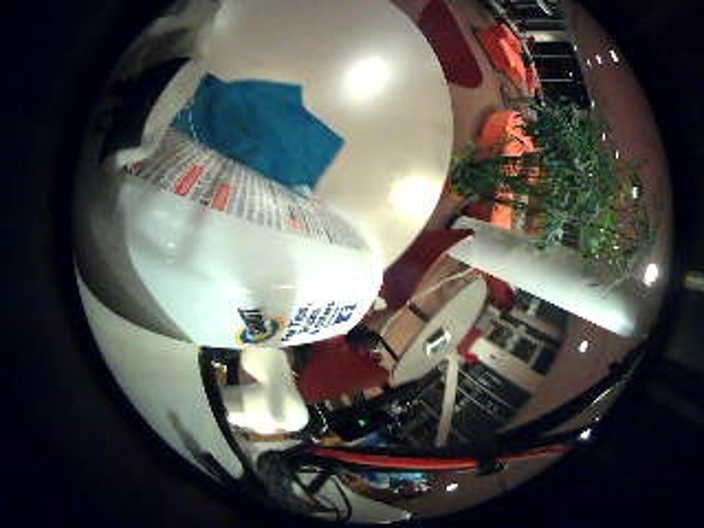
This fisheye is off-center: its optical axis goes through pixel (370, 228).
1. Depth of the spot at pixel (421, 115) from the viewer? Tell me briefly.
41.4 cm.
2. Find the distance between the spot at pixel (463, 258) and the camera. Tell me briefly.
Looks like 158.5 cm.
3. distance from camera to the spot at pixel (463, 108)? Tell me briefly.
It's 173.7 cm away.
4. i need the depth for the spot at pixel (243, 157)
Tell me briefly.
20.6 cm or so.
5. How far away from the viewer does the spot at pixel (487, 348) sit? Tell me briefly.
Its depth is about 257.4 cm.
6. So how far away from us is the spot at pixel (513, 280) in this picture? Tell me briefly.
Close to 111.5 cm.
